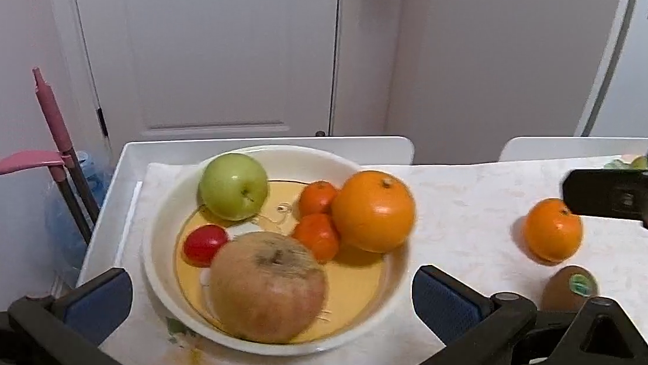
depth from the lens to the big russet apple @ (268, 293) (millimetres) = 233
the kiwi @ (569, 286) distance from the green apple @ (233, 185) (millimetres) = 269
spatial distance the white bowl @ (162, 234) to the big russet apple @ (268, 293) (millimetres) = 122
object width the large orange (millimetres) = 59
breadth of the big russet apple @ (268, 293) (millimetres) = 71
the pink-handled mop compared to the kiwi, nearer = kiwi
